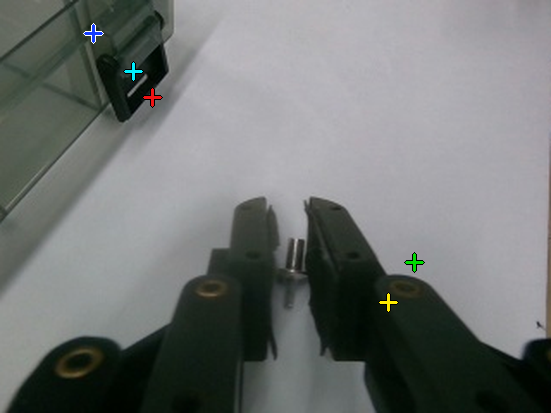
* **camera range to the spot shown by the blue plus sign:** 10 cm
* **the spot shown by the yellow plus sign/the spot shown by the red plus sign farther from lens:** the spot shown by the red plus sign
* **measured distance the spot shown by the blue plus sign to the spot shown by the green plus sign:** 12 cm
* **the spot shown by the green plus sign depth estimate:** 12 cm
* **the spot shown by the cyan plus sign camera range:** 11 cm
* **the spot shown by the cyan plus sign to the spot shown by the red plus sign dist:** 2 cm
